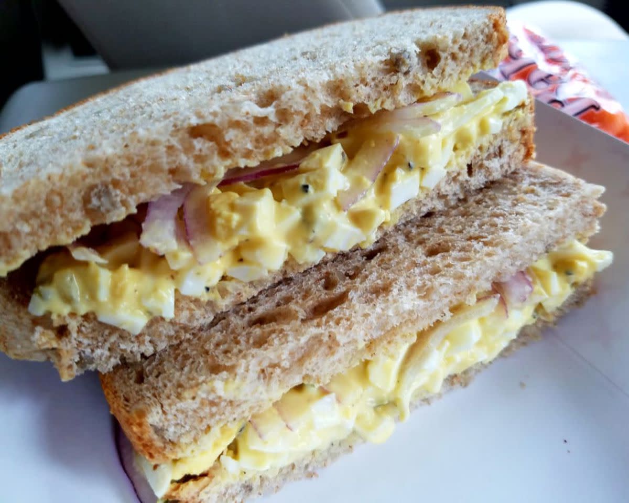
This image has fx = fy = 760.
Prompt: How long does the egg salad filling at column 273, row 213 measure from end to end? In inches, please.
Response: 4.4 inches.

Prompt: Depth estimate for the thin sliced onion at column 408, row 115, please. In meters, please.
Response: 0.175 meters.

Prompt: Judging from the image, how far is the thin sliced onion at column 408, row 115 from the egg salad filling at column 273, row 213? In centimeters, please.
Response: 4.1 centimeters.

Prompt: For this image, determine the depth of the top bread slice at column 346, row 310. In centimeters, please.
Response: 16.5 centimeters.

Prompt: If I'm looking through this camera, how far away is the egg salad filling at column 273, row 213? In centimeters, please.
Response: 15.8 centimeters.

